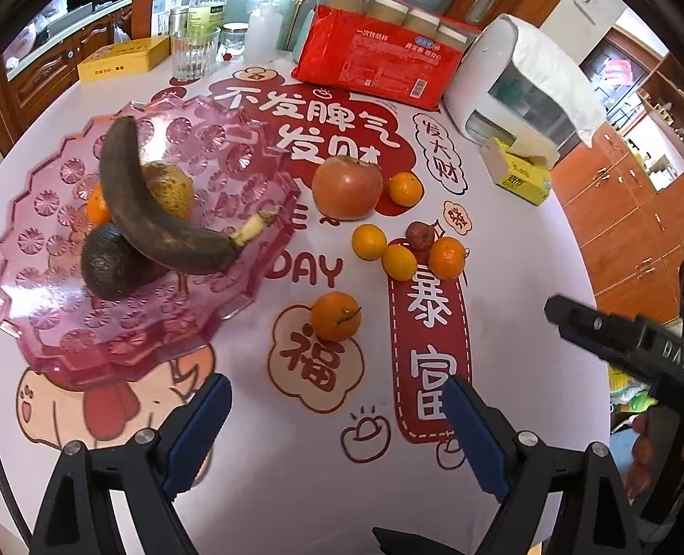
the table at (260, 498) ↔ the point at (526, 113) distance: 0.696 metres
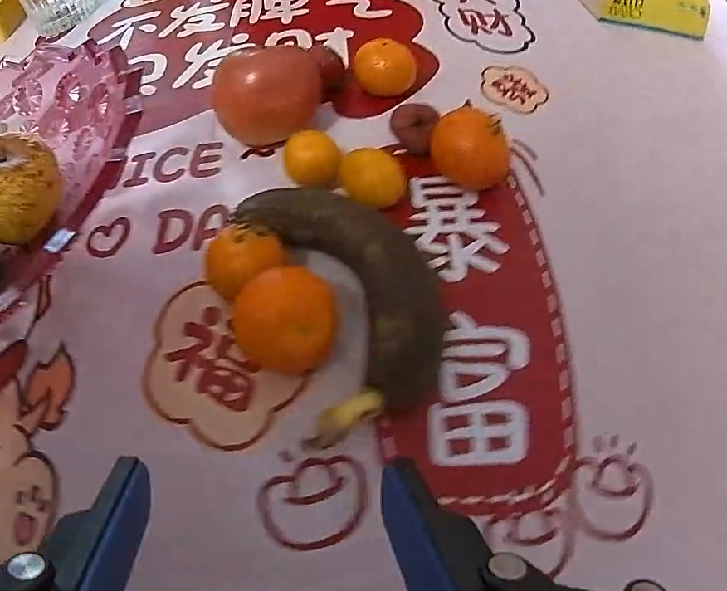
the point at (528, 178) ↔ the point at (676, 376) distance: 0.138 metres
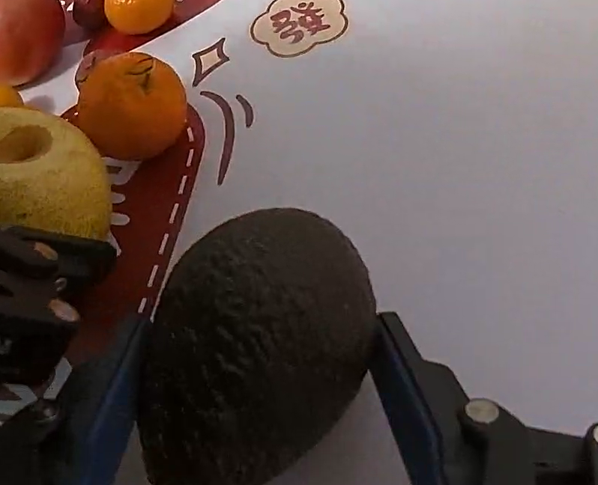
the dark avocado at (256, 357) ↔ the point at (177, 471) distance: 0.032 metres
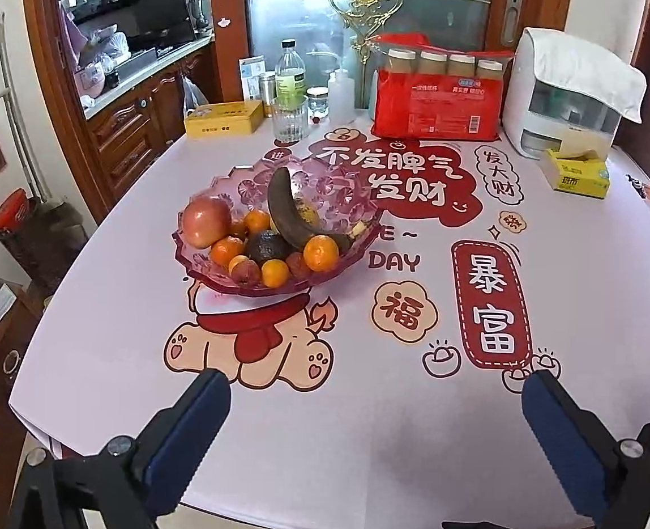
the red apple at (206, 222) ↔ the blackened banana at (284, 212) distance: 0.098 metres
